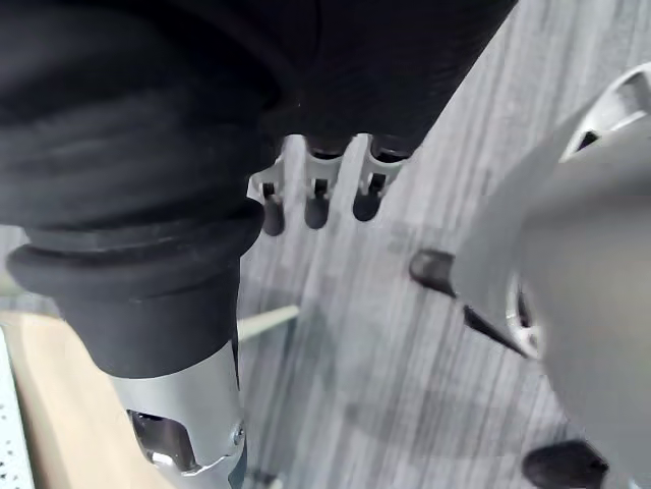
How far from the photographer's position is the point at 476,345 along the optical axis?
1.775ft

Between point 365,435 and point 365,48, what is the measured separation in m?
0.649

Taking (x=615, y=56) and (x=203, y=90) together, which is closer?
(x=203, y=90)

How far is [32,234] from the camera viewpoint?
54 mm

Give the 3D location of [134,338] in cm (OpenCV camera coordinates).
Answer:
(-4.1, 1.8, 6.8)

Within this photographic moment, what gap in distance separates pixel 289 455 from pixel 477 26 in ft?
2.317

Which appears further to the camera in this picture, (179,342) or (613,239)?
(613,239)

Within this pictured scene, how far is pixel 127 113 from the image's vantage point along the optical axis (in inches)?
1.58

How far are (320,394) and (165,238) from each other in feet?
1.979

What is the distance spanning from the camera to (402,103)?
0.077 metres

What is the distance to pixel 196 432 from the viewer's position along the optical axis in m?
0.087

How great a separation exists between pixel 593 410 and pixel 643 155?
0.317 feet

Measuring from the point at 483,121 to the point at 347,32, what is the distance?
0.604 meters

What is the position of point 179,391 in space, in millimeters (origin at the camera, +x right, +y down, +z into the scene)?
(-35, 35, 79)

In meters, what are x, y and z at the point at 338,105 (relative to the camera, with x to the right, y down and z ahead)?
(0.005, -0.036, 0.074)

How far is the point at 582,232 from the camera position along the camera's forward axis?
0.123 m

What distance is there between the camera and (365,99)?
7.3 centimetres

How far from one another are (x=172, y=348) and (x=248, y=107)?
56mm

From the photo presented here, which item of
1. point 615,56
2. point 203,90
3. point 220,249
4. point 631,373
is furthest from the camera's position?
point 615,56

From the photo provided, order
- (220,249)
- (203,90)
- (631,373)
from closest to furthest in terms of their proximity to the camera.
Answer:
(203,90) → (220,249) → (631,373)

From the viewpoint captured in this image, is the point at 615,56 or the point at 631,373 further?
the point at 615,56

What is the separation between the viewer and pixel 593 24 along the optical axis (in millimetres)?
504

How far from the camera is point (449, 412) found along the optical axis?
54.9 centimetres
